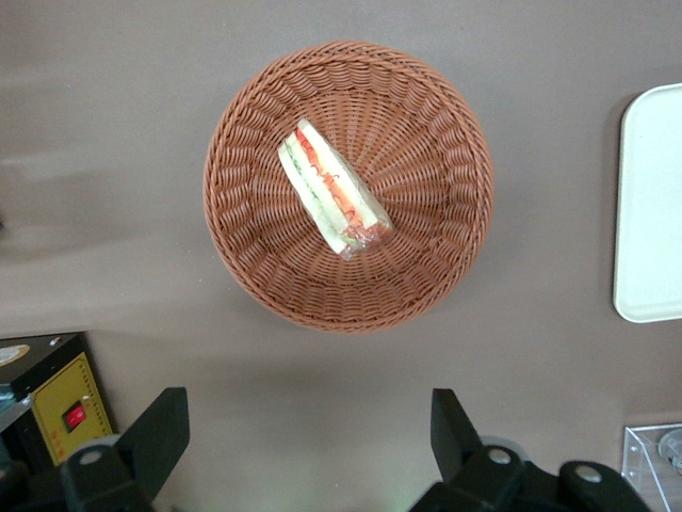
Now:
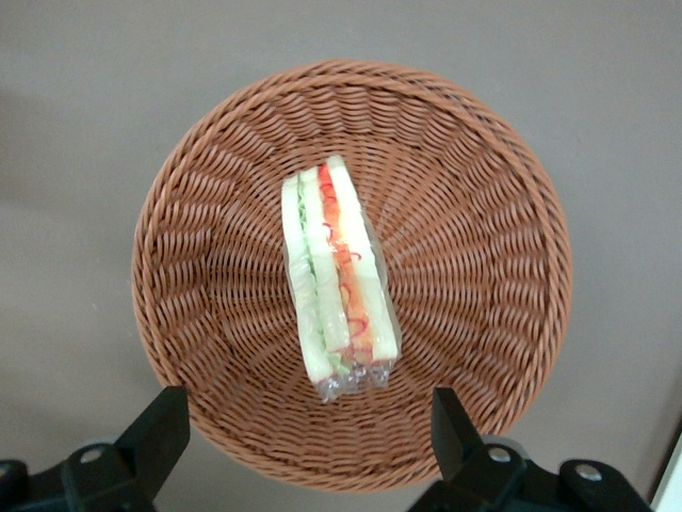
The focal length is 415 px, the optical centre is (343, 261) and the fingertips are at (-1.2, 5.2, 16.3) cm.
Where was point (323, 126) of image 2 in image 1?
[286, 103]
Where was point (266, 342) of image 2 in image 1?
[313, 257]
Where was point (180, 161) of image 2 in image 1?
[212, 166]
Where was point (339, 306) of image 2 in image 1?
[336, 208]
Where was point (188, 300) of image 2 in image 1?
[254, 250]
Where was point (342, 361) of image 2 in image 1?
[349, 236]
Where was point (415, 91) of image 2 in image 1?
[330, 57]
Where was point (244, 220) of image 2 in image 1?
[265, 185]
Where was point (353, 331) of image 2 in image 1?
[348, 218]
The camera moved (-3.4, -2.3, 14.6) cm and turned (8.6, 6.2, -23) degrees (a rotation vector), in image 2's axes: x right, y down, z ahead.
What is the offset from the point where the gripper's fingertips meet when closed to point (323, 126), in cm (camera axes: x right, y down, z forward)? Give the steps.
Same point in image 1: (286, 103)
Lens distortion: small
With the camera's turn undone = (286, 103) rotated by (-8.6, -6.2, 23) degrees = (297, 150)
Shift in x = 297 - 323 = -26 px
Pixels from centre = 297 - 343 = -46 px
Depth = (focal length * move right - pixels from centre * move ahead) / shift = (415 * (-3.4) - (-46) * 14.6) / (-26) = (-1411 - (-671.6)) / (-26) = -739.4 / (-26) = 28.4 cm
Right of the camera = (x - centre x) * depth / focal length = (323 - 343) * 28.4 / 415 = -1.4 cm
Down from the camera = (y - centre y) * depth / focal length = (126 - 261) * 28.4 / 415 = -9.2 cm
From the fingertips = (right, down, depth) - fingertips = (-1.4, -9.2, 28.4) - (-1.2, 5.2, 16.3) = (-0.2, -14.4, 12.1) cm
Would closing now pinch that exact spot? no
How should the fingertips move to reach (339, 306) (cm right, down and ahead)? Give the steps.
Same point in image 1: (336, 208)
Lens distortion: small
With the camera's turn undone = (336, 208) rotated by (-8.6, -6.2, 23) degrees = (301, 261)
Shift in y = 261 - 306 = -45 px
Pixels from centre = 261 - 261 = 0 px
Depth = (focal length * move down - pixels from centre * move ahead) / shift = (415 * (-2.3) - 0 * 14.6) / (-45) = (-954.5 - 0) / (-45) = -954.5 / (-45) = 21.2 cm
Right of the camera = (x - centre x) * depth / focal length = (339 - 343) * 21.2 / 415 = -0.2 cm
Down from the camera = (y - centre y) * depth / focal length = (306 - 261) * 21.2 / 415 = 2.3 cm
From the fingertips = (right, down, depth) - fingertips = (-0.2, 2.3, 21.2) - (-1.2, 5.2, 16.3) = (1.0, -2.9, 4.9) cm
Would closing now pinch that exact spot? no
